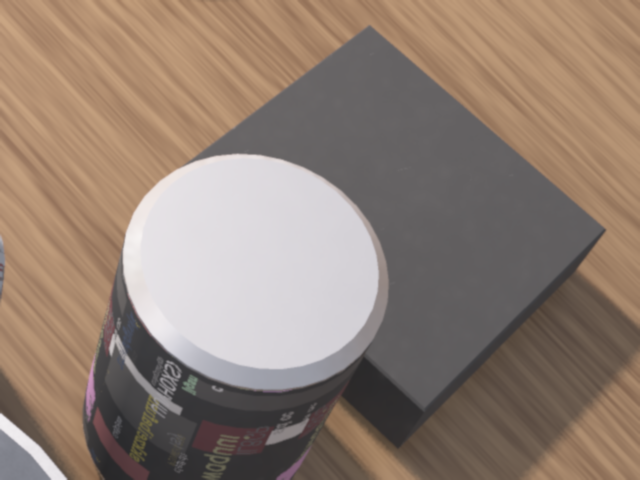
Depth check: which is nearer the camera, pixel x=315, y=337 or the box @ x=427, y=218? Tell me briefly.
Pixel x=315, y=337.
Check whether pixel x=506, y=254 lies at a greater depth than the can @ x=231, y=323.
yes
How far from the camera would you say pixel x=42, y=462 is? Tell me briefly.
15.1 inches from the camera.
